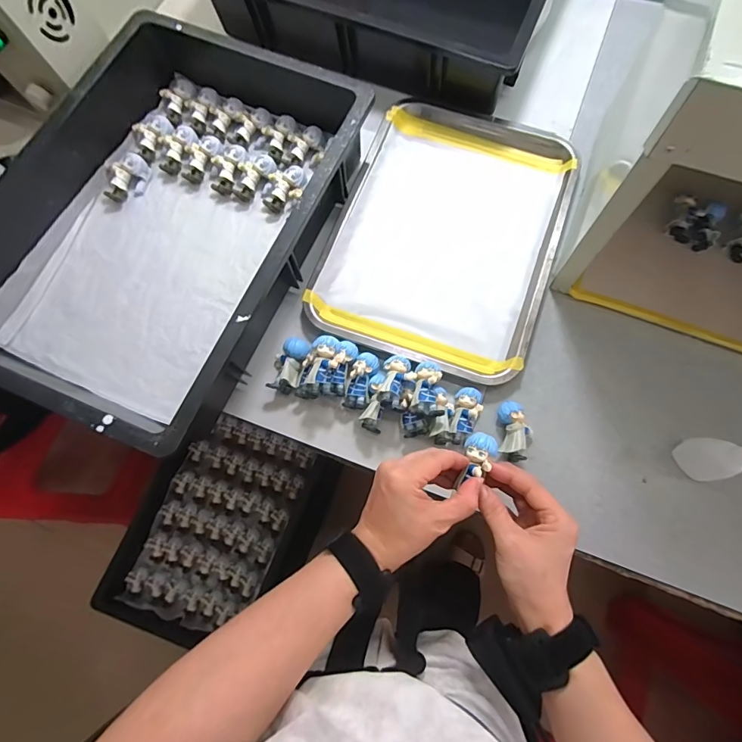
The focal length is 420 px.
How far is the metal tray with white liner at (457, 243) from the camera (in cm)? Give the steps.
Opposite edges: (489, 119), (409, 359)
Physical span ≈ 31.7 cm
Span in the image = √((489 - 409)² + (359 - 119)²) = 253 px
Distance = focal length × physical span / span in the image = 420 × 31.7 / 253 = 52.6 cm
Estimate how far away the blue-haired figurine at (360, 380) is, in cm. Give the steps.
Opposite edges: (369, 351), (352, 409)
Physical span ≈ 6.6 cm
Span in the image = √((369 - 352)² + (409 - 351)²) = 60 px
Distance = focal length × physical span / span in the image = 420 × 6.6 / 60 = 46.2 cm
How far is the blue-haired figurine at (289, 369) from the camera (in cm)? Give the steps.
Opposite edges: (300, 337), (279, 391)
Physical span ≈ 6.5 cm
Span in the image = √((300 - 279)² + (391 - 337)²) = 58 px
Distance = focal length × physical span / span in the image = 420 × 6.5 / 58 = 47.1 cm
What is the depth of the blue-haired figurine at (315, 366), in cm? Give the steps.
Opposite edges: (328, 335), (305, 397)
Physical span ≈ 7.2 cm
Span in the image = √((328 - 305)² + (397 - 335)²) = 66 px
Distance = focal length × physical span / span in the image = 420 × 7.2 / 66 = 45.8 cm
